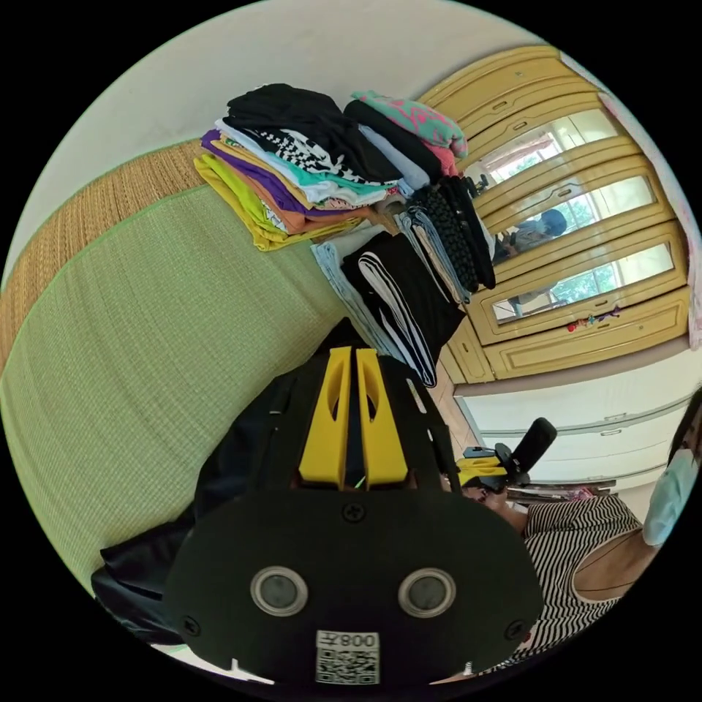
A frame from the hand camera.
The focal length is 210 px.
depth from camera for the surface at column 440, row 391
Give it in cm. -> Around 153.4 cm.
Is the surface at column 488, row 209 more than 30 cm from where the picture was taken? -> Yes.
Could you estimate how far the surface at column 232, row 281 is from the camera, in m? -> Around 0.328 m.
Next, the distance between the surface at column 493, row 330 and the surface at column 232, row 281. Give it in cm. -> Around 137.7 cm.
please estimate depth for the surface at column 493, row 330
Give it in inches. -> Around 44.3 in.
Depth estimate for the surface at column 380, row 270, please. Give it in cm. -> Around 35.6 cm.
